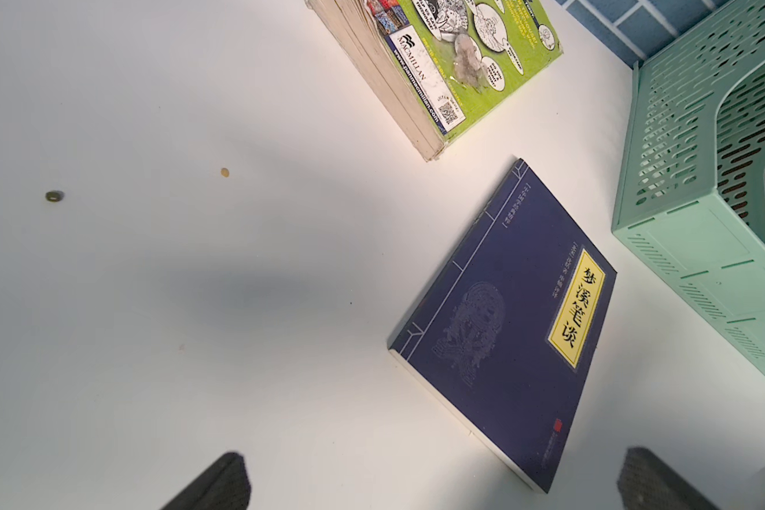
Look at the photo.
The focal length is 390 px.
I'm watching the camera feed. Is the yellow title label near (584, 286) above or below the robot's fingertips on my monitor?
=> above
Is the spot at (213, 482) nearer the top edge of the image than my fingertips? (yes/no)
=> no
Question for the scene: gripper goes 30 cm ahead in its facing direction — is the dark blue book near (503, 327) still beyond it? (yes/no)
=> no
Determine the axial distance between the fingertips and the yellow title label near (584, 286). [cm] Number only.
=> 19.9
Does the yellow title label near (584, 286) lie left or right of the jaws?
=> right
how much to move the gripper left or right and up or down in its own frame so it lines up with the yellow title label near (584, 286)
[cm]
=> right by 12.0, down by 8.8
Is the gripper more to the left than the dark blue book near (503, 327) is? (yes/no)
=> yes
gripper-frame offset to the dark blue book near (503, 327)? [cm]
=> right by 4.6, down by 8.1, forward by 14.4
